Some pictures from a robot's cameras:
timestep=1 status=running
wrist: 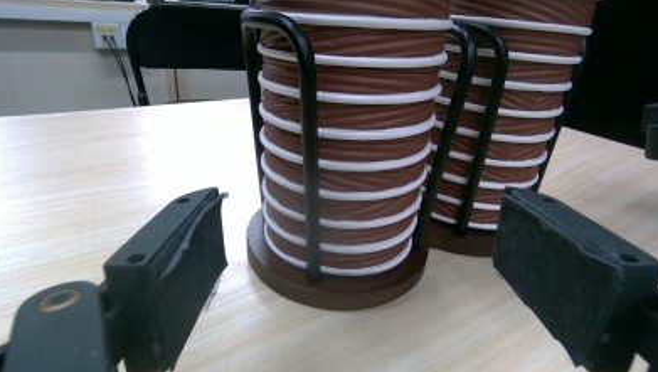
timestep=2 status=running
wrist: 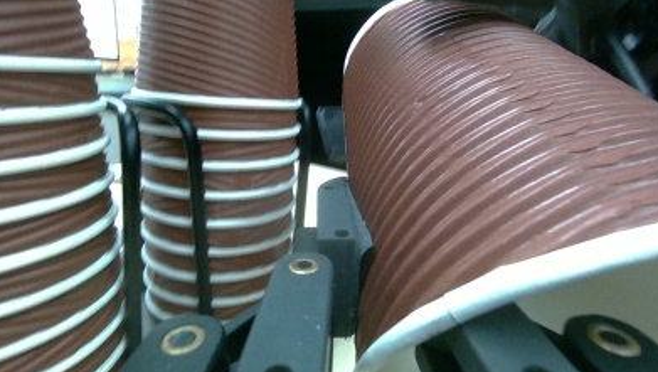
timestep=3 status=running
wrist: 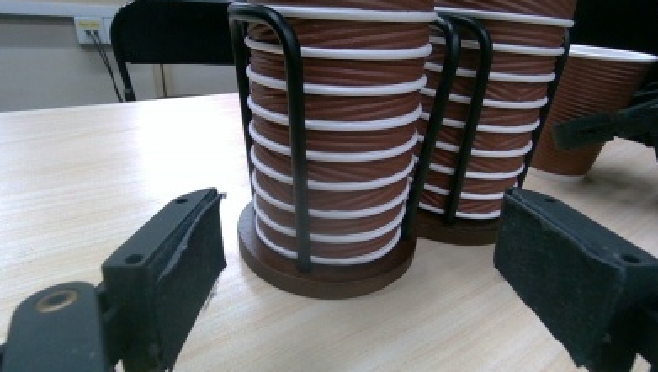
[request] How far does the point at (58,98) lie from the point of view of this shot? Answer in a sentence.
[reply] Measured from the camera, the point at (58,98) is 50.2 inches away.
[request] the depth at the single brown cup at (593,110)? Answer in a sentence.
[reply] Relative to the camera, the single brown cup at (593,110) sits at a depth of 11.8 inches.
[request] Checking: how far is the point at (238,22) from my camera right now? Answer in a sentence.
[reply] Along the camera's viewing axis, the point at (238,22) is 6.6 inches out.
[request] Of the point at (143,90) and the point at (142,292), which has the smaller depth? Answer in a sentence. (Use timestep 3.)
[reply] Between the point at (143,90) and the point at (142,292), the lens is nearest to the point at (142,292).
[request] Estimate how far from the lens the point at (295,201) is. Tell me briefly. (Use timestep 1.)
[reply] The point at (295,201) sits 6.7 inches from the camera.
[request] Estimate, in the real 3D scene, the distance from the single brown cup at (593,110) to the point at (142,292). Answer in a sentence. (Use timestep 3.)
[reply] The actual distance between the single brown cup at (593,110) and the point at (142,292) is close to 13.9 inches.
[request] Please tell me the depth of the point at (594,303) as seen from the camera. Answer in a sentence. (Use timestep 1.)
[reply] In camera coordinates, the point at (594,303) has a depth of 2.8 inches.
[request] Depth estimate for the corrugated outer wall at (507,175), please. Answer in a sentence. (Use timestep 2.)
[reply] The corrugated outer wall at (507,175) lies at roughly 2.6 inches from the camera.
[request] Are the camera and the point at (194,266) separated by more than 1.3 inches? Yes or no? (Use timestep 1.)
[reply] yes
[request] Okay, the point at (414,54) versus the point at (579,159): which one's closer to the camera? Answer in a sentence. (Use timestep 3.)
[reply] In the depth comparison of the point at (414,54) and the point at (579,159), the closer one is the point at (414,54).
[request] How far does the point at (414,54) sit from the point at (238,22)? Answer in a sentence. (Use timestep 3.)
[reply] In the real scene, the point at (238,22) and the point at (414,54) are separated by 3.3 inches, point to point.
